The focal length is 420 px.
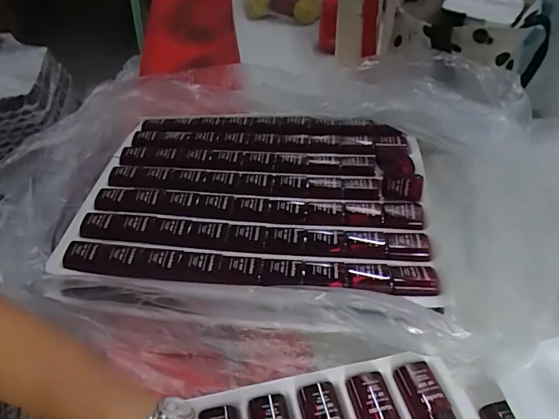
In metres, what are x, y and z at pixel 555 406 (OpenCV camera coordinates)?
(0.217, 0.156, 0.340)

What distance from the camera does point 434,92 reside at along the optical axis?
414mm

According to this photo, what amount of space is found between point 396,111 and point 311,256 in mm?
170

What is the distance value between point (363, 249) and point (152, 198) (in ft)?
0.812

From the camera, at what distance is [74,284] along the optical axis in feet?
1.277

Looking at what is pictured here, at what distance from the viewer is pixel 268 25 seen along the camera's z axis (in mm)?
1097

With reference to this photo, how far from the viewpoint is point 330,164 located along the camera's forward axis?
0.522 meters

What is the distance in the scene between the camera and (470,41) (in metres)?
0.520

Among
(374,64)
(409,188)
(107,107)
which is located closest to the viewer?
(409,188)

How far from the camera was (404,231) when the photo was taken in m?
0.441

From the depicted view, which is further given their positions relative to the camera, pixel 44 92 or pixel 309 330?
pixel 44 92

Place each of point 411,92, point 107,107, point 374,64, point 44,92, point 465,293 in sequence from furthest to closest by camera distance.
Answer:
point 44,92 → point 107,107 → point 374,64 → point 411,92 → point 465,293

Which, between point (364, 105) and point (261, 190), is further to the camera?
point (261, 190)

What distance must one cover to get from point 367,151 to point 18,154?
1.644ft

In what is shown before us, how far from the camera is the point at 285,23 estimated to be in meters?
1.061

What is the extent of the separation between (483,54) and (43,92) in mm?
1431

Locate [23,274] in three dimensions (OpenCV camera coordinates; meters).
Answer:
(-0.277, 0.070, 0.438)

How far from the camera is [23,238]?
0.493 m

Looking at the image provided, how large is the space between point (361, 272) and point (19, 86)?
56.24 inches

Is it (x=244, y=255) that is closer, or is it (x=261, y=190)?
(x=244, y=255)

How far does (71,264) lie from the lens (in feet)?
1.345

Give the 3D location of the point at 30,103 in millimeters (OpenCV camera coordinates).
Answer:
(-824, -352, 1335)

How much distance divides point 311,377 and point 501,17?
18.93 inches
